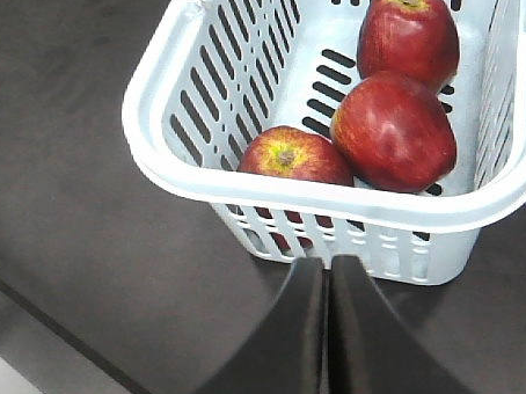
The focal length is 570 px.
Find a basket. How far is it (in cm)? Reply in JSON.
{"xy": [251, 49], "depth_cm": 39.4}
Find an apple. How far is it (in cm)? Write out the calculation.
Pixel: (391, 130)
Edge pixels: (360, 83), (430, 185)
Size in the image = sqrt((430 - 360)^2 + (185 - 83)^2) = 124 px
Actual size: about 7.7 cm
Distance = focal length * actual size / size in the image = 570 * 7.7 / 124 = 35.4 cm
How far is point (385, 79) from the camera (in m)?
0.364
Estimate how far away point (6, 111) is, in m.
0.489
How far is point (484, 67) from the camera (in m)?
0.447
